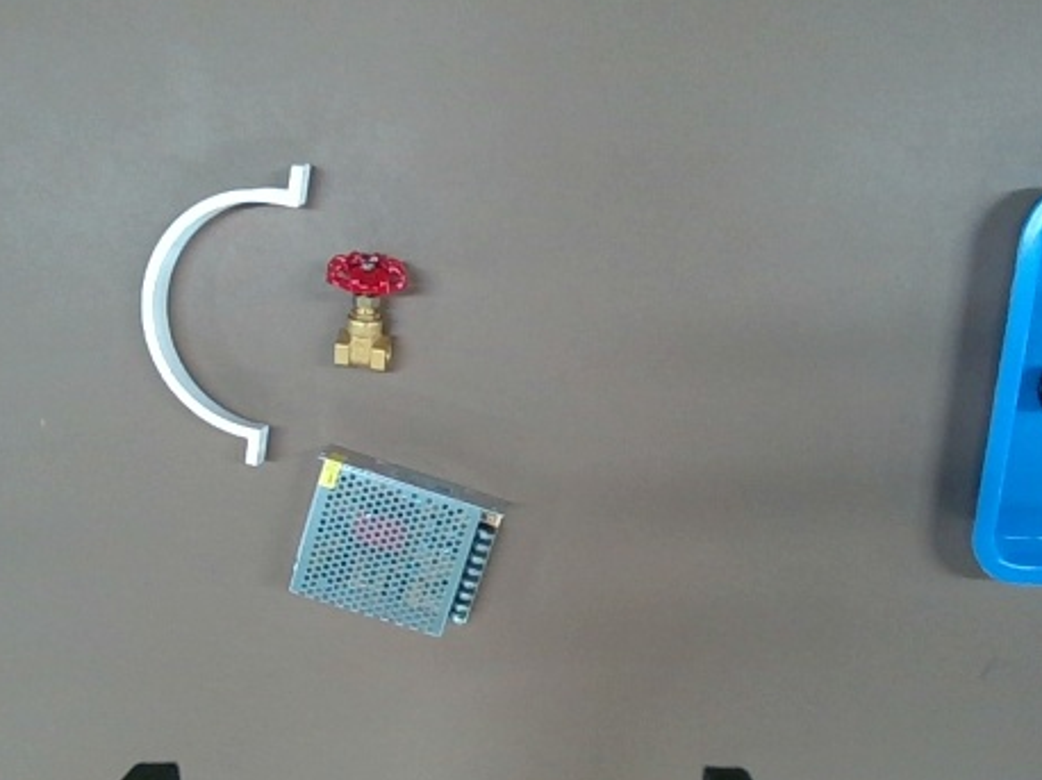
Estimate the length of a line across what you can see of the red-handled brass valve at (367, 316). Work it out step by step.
Actual size: about 7.2 cm
Endpoints: (367, 253), (367, 367)
Apparent size = 367 - 253 = 114 px
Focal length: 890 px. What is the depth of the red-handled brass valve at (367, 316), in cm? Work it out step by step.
Depth = focal length * actual size / apparent size = 890 * 7.2 / 114 = 56.2 cm
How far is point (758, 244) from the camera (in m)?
0.575
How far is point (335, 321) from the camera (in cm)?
59.5
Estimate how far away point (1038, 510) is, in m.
0.614
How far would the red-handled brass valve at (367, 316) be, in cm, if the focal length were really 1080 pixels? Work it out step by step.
Depth = focal length * actual size / apparent size = 1080 * 7.2 / 114 = 68.2 cm
